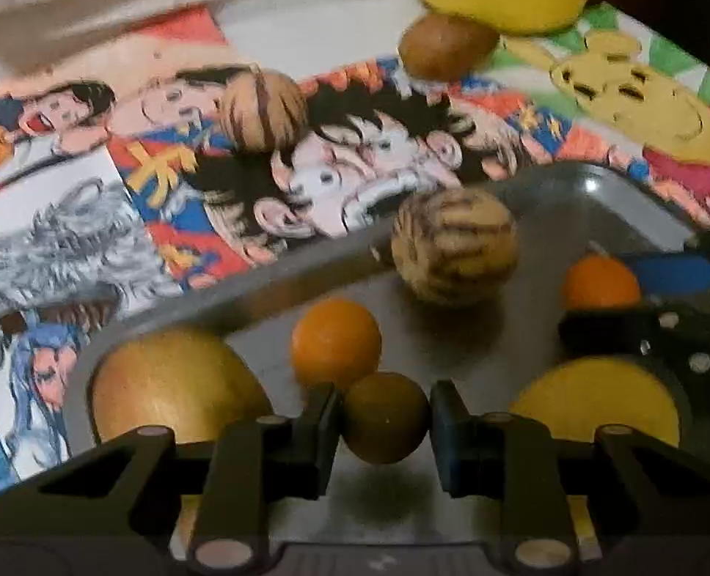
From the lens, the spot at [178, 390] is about 14.6 cm away.
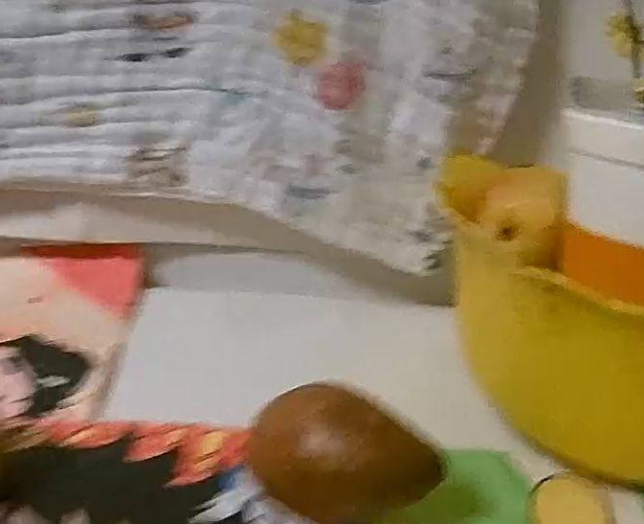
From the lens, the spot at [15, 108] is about 37.4 cm away.
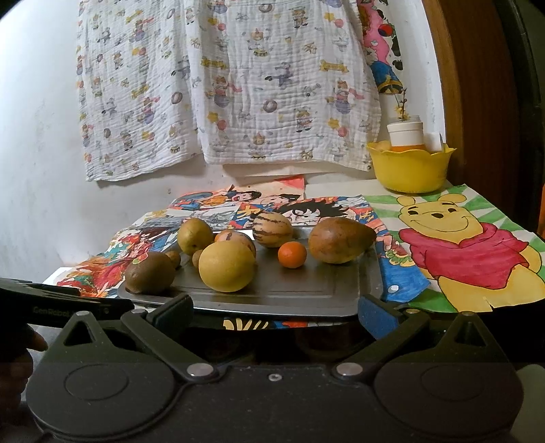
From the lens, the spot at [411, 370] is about 4.9 cm away.
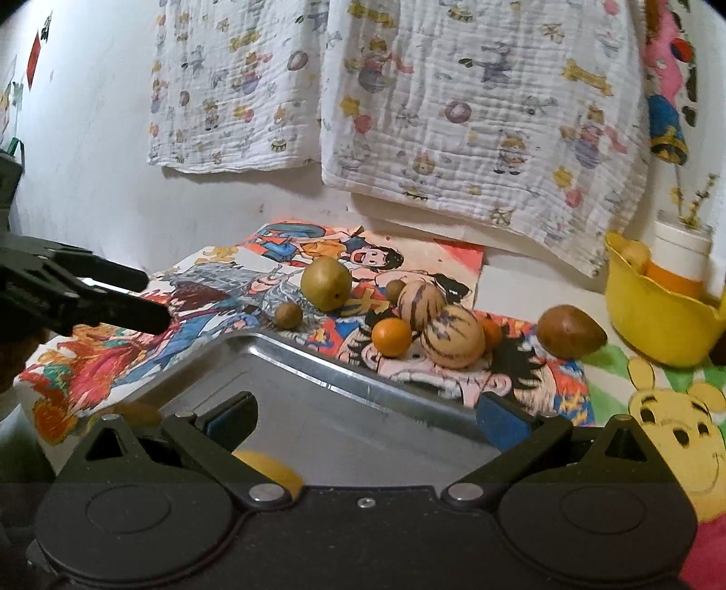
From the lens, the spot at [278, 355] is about 28.7 cm away.
